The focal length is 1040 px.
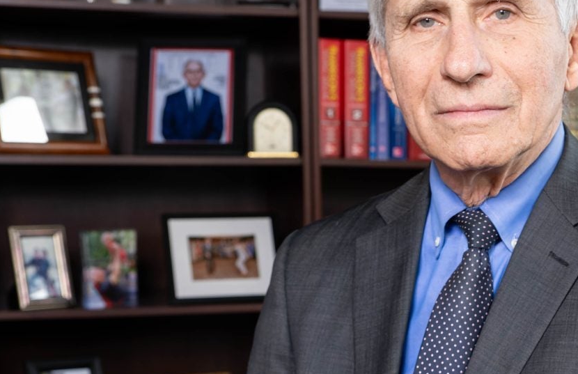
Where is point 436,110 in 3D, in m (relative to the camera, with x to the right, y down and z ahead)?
(0.16, -0.08, 1.12)

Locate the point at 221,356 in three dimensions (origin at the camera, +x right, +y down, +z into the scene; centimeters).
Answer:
(-19, 49, 306)

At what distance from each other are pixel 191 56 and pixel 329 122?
0.41m

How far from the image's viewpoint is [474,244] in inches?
46.6

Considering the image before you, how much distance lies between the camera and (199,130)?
2834 mm

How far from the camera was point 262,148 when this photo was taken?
2788 millimetres

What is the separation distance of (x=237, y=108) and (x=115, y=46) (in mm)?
373

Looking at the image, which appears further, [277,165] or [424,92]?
[277,165]

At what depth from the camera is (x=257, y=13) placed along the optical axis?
2697 millimetres

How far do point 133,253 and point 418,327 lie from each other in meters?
1.73

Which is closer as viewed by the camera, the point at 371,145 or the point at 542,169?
the point at 542,169

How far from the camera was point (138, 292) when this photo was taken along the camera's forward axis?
9.89 ft

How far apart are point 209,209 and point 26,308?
1.96 feet

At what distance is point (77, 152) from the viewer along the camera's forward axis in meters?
2.72

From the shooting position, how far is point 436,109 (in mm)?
1119

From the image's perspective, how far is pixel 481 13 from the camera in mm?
1094

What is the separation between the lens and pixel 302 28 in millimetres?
2700

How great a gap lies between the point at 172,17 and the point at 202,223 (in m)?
0.55

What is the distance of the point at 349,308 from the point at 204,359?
1870mm

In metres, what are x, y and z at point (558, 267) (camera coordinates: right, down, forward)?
(0.29, 0.09, 1.10)

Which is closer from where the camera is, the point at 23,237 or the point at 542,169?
the point at 542,169
